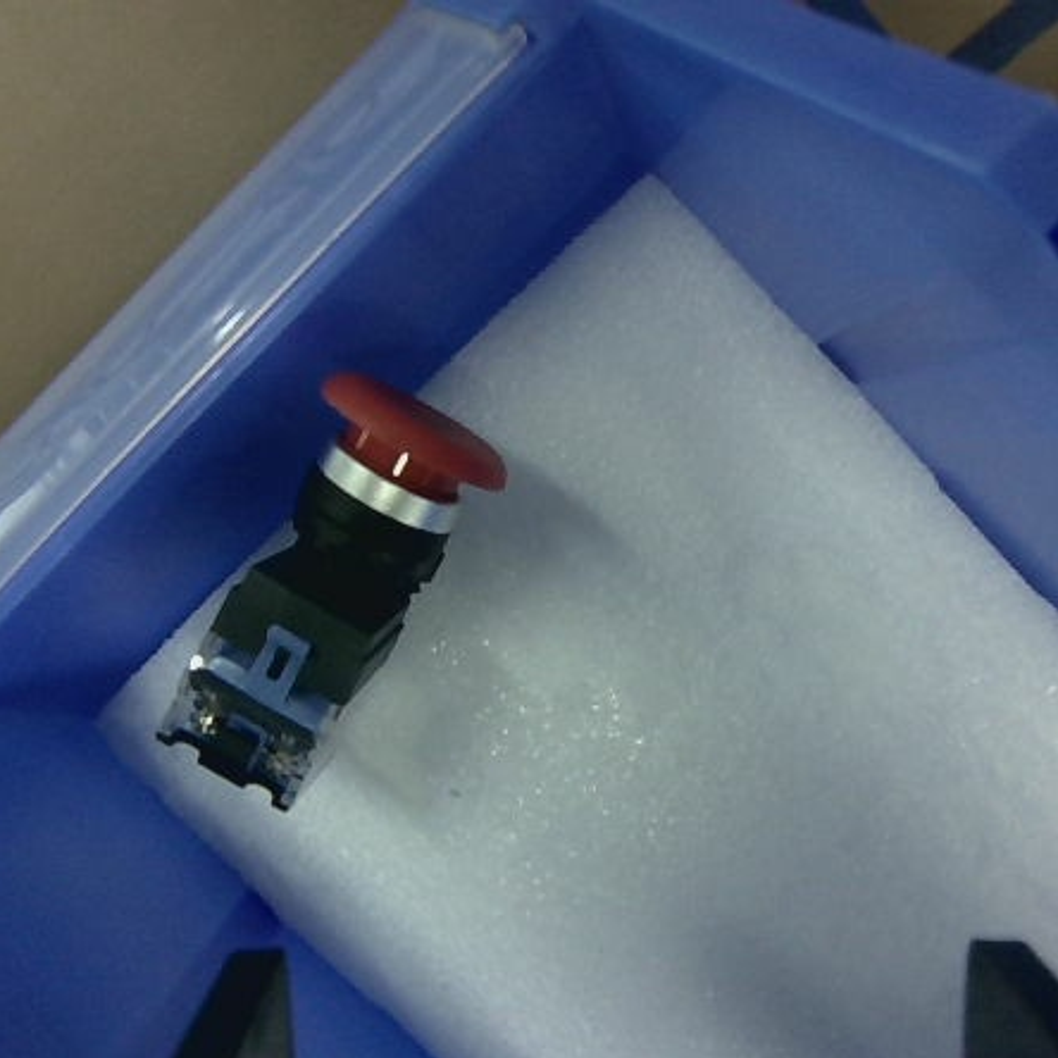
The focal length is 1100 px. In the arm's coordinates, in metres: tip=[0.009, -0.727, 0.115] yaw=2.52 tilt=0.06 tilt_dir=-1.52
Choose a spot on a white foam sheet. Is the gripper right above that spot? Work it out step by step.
White foam sheet: at (768, 718)
Going straight down, the gripper lands at: (608, 817)
Offset right in the image ~ 0.035 m
Offset up in the image ~ 0.021 m
Image right, in the arm's axes = (cos(yaw), sin(yaw)) = (cos(2.52), sin(2.52)) = (-0.813, 0.582)
Image up, in the arm's axes = (-sin(yaw), cos(yaw)) = (-0.582, -0.813)
Move = offset right * image right + offset up * image up = 0.035 * (-0.813, 0.582) + 0.021 * (-0.582, -0.813) = (-0.041, 0.003) m
Target = tip + move = (0.009, -0.727) + (-0.041, 0.003) = (-0.032, -0.724) m
Distance to move = sqrt((-0.041)**2 + 0.003**2) = 0.041 m
Lined up (within 0.02 m)? 0.041 >= 0.02, so no
